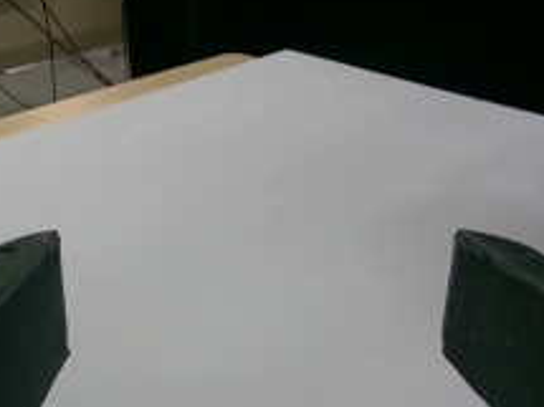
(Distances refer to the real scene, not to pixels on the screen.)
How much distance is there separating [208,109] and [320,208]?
8.11 inches

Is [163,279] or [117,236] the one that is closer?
[163,279]

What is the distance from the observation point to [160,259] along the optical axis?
33.1cm

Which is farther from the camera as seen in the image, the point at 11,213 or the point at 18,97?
the point at 18,97

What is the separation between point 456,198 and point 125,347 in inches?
10.51

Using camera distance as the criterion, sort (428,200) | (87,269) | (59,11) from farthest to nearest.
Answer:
1. (59,11)
2. (428,200)
3. (87,269)

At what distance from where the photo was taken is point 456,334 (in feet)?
0.33

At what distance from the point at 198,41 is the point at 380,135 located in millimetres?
1146

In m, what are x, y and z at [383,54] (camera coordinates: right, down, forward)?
(0.216, -0.294, 1.126)

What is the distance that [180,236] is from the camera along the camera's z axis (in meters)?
0.35

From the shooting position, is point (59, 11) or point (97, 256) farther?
point (59, 11)

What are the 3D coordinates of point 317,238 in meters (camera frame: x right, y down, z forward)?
(0.028, 0.023, 0.361)

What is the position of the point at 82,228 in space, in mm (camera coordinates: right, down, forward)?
(-127, 17, 354)

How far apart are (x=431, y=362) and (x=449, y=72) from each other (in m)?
0.84

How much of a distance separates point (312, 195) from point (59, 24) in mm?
1677

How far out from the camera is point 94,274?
314 mm

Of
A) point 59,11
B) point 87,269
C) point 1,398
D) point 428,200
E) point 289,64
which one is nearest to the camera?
point 1,398

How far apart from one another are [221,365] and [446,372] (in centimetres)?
10.8

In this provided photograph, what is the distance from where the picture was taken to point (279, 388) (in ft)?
0.83

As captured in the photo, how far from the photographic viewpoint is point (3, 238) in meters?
0.34

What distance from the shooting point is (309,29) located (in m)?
1.25

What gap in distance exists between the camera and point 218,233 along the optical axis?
0.36 meters

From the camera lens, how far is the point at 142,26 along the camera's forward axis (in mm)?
1561
